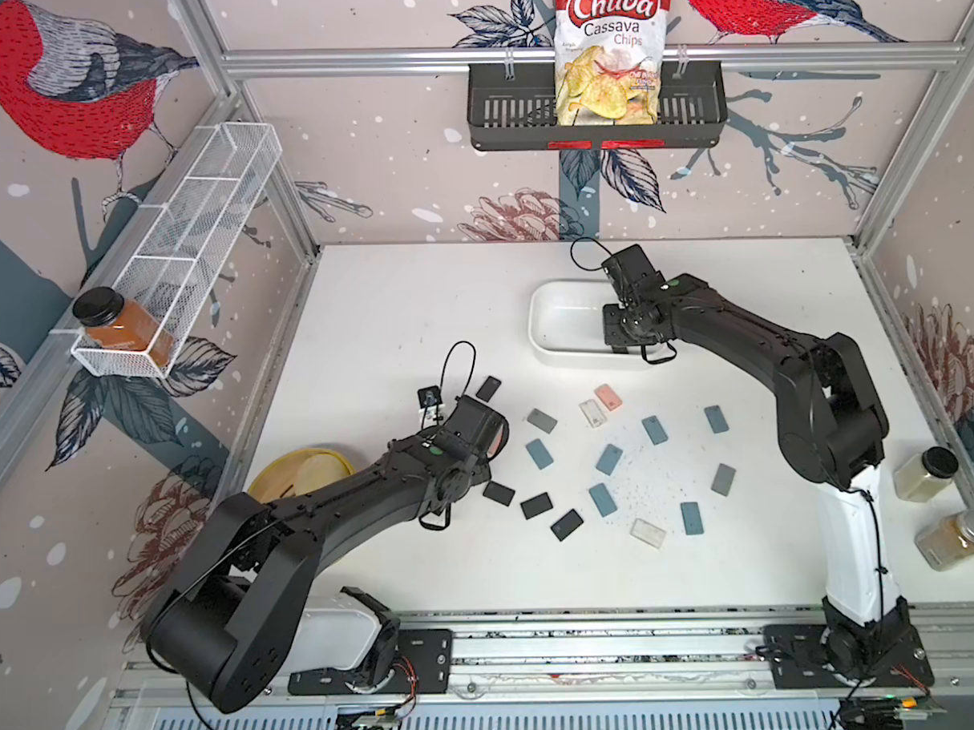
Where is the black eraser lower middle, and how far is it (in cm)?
(531, 508), 87.3 cm
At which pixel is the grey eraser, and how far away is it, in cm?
(542, 421), 96.9 cm
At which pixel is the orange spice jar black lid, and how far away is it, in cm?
(111, 321), 60.7 cm
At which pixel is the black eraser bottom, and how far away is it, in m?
(563, 526), 0.856 m
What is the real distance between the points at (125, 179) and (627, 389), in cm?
79.2
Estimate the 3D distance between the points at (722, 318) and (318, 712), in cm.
68.6
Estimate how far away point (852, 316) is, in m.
1.110
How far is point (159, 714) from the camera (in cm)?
71.6
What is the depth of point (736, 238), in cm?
126.1
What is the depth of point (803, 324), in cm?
110.6
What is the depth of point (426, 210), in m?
1.228
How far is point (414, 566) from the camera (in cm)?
82.0
